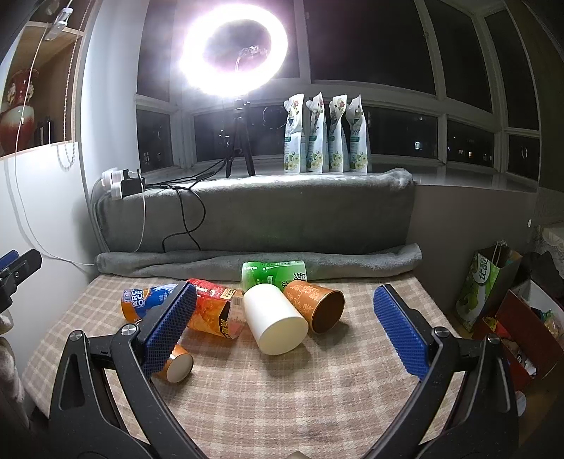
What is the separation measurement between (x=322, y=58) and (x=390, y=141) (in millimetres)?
631

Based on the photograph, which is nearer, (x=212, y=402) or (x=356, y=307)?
(x=212, y=402)

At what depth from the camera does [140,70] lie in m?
0.649

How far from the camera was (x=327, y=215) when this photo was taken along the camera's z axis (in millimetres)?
449

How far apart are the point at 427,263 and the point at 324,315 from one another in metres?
0.357

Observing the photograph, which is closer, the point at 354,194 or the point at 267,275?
the point at 267,275

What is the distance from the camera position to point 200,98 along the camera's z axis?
1.031 meters

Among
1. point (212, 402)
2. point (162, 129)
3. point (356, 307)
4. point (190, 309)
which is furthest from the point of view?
point (162, 129)

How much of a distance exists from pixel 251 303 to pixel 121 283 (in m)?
0.388

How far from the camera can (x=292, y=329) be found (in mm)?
266

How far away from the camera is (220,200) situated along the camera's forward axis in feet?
1.460

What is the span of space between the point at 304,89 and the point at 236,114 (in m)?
0.731

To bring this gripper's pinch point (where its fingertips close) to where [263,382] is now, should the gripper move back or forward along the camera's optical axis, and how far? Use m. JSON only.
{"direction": "forward", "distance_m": 0.098}

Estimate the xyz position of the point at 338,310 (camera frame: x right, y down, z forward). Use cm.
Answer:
(9.0, 14.1, 32.5)

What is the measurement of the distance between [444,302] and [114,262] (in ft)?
3.299

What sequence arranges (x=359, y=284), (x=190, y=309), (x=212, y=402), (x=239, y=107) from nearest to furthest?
(x=190, y=309) < (x=212, y=402) < (x=359, y=284) < (x=239, y=107)

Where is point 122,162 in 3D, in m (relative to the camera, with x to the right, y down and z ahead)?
(-0.598, -0.226, 0.621)

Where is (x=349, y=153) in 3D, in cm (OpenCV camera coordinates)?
(19.5, -20.4, 59.6)

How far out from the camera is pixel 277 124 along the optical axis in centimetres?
113.5

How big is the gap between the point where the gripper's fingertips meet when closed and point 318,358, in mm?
211

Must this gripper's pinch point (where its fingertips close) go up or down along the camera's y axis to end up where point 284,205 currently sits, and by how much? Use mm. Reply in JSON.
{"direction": "up", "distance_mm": 74}

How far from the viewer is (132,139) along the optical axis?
2.171 feet

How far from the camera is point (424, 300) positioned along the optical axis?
33.3 cm

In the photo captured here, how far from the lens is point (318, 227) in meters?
0.458

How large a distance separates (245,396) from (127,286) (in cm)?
40.5

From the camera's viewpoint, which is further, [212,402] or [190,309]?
[212,402]

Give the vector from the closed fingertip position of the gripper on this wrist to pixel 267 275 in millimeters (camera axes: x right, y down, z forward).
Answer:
(-30, 58, 253)
